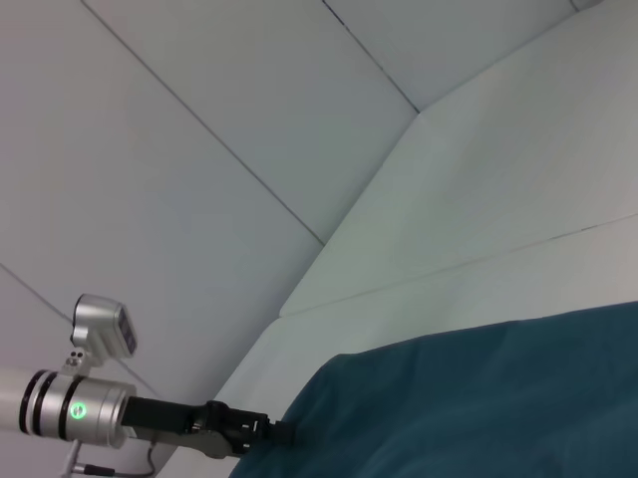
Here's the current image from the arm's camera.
How far off is the spot at pixel (318, 213) from whoever took this picture? [centimeters] Use a full sentence.
The camera sees the spot at pixel (318, 213) at a depth of 116.4 centimetres.
Depth to the spot at pixel (188, 34), please. [centimeters] Use a full sentence.
The spot at pixel (188, 34) appears at a camera distance of 109.5 centimetres.
the spot at pixel (436, 140) vs the spot at pixel (410, 409), which is further away
Use a full sentence.
Between the spot at pixel (410, 409) and the spot at pixel (436, 140), the one that lies farther from the camera is the spot at pixel (436, 140).
the depth at the spot at pixel (225, 61)? [centimeters] Use a full sentence.
Relative to the camera, the spot at pixel (225, 61) sits at a depth of 112.3 centimetres.
By what amount is the spot at pixel (77, 389) deeper than the spot at pixel (609, 324)? [centimeters] Use a full sentence.
From the camera, the spot at pixel (77, 389) is more distant than the spot at pixel (609, 324) by 14.8 centimetres.
The spot at pixel (77, 389) and the spot at pixel (188, 34): distance? [centimeters] Use a full sentence.
A string stretched from the spot at pixel (77, 389) to the spot at pixel (188, 34) would measure 74.0 centimetres.
